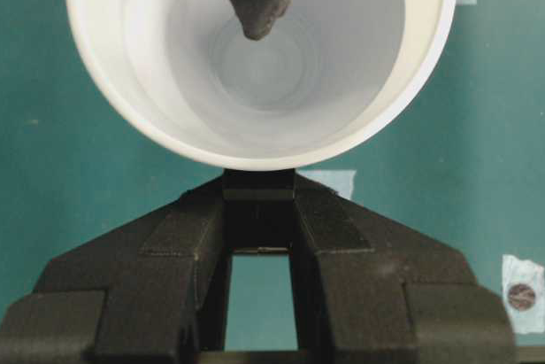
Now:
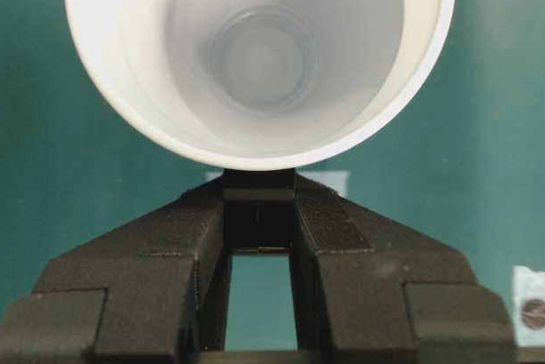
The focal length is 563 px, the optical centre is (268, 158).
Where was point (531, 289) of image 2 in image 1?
[517, 275]
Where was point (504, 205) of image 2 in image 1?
[494, 201]
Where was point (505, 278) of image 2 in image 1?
[494, 266]
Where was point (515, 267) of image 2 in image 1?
[503, 257]
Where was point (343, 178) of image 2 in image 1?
[348, 176]
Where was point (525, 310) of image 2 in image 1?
[511, 293]
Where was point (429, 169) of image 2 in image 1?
[427, 169]
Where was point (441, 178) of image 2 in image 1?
[438, 177]
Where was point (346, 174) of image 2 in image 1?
[352, 173]
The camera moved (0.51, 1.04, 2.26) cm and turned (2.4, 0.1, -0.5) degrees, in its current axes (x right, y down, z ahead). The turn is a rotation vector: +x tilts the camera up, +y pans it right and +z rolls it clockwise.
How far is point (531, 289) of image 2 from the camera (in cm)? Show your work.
Match in image 1: (517, 275)
Lens distortion: small
With the camera's turn undone = (517, 275) rotated by (-2.4, -0.1, 0.5) degrees = (517, 302)
Parallax in x = 517 - 531 = -14 px
Pixels from centre = 517 - 268 = 249 px
Depth = (focal length × move right - pixels from centre × move ahead) / parallax = (563 × 0.51 - 249 × 2.26) / (-14) = (287.13 - 562.74) / (-14) = -275.61 / (-14) = 19.7 cm
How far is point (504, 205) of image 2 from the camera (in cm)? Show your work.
Match in image 1: (494, 201)
Lens distortion: small
With the camera's turn undone = (494, 201) rotated by (-2.4, -0.1, 0.5) degrees = (493, 227)
Parallax in y = 227 - 205 = 22 px
Pixels from centre = 227 - 158 = 69 px
Depth = (focal length × move down - pixels from centre × move ahead) / parallax = (563 × 1.04 - 69 × 2.26) / 22 = (585.52 - 155.94) / 22 = 429.58 / 22 = 19.5 cm
